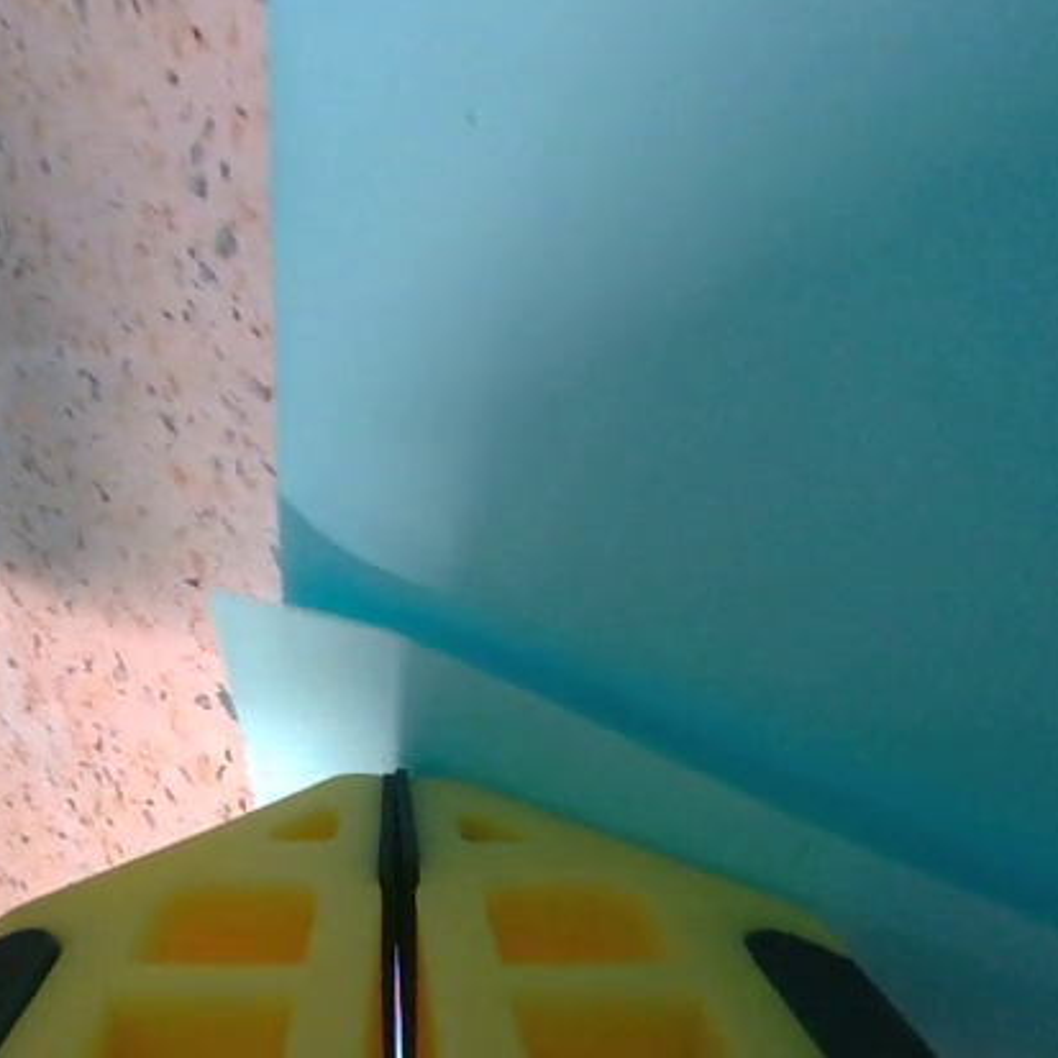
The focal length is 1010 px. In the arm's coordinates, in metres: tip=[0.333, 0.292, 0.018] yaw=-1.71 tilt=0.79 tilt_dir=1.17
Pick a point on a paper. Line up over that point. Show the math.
Paper: at (716, 213)
Spot straight below the gripper: (459, 785)
Gap right in the picture ≈ 0.023 m
Gap up in the picture ≈ 0.056 m
Picture right, in the arm's axes = (cos(yaw), sin(yaw)) = (cos(-1.71), sin(-1.71)) = (-0.139, -0.990)
Picture up, in the arm's axes = (-sin(yaw), cos(yaw)) = (0.990, -0.139)
Move = gap right * picture right + gap up * picture up = 0.023 * (-0.139, -0.990) + 0.056 * (0.990, -0.139) = (0.052, -0.031) m
Goal = tip + move = (0.333, 0.292) + (0.052, -0.031) = (0.385, 0.261) m
Length of the move = sqrt(0.052^2 + (-0.031)^2) = 0.061 m
Lined up before the move (within 0.02 m)? 0.061 >= 0.02, so no
